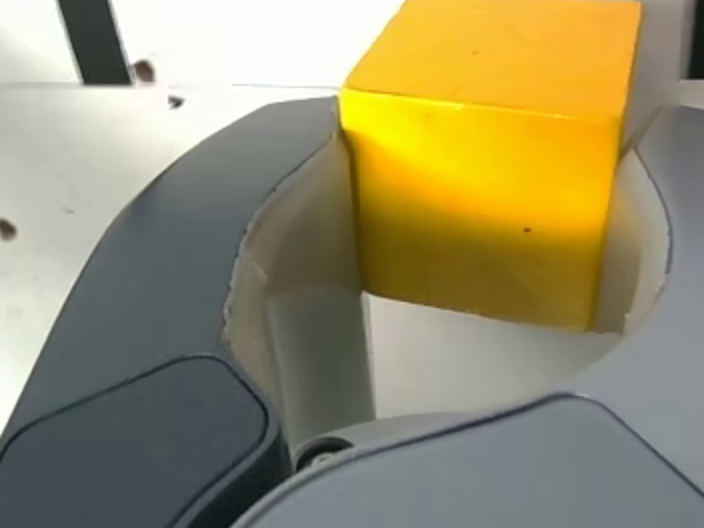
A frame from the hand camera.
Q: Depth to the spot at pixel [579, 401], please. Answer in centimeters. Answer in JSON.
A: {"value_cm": 6.5}
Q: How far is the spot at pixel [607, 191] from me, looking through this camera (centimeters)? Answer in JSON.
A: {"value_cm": 10.3}
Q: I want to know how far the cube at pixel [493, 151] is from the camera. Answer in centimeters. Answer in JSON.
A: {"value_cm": 10.5}
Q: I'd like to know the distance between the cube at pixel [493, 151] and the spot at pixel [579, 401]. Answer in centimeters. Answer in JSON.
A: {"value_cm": 4.8}
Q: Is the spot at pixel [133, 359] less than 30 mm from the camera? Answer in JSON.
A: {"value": false}
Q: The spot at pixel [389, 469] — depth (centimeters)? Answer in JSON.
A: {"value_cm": 6.2}
